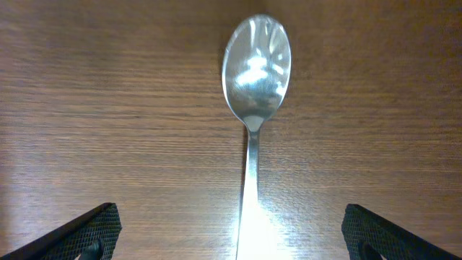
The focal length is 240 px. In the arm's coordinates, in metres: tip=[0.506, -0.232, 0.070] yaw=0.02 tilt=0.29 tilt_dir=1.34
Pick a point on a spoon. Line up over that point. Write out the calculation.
Spoon: pixel (255, 71)
Where the gripper would land: (221, 163)
Offset right in the image: about 0.019 m
Offset up in the image: about 0.062 m
Image right, in the arm's axes = (cos(yaw), sin(yaw)) = (cos(0.02), sin(0.02)) = (1.000, 0.020)
Image up, in the arm's axes = (-sin(yaw), cos(yaw)) = (-0.020, 1.000)
Move = offset right * image right + offset up * image up = 0.019 * (1.000, 0.020) + 0.062 * (-0.020, 1.000) = (0.018, 0.062) m
Goal = tip + move = (0.506, -0.232) + (0.018, 0.062) = (0.524, -0.170) m
Length of the move = sqrt(0.018^2 + 0.062^2) = 0.065 m
Lined up before moving (within 0.02 m)? 0.065 >= 0.02, so no
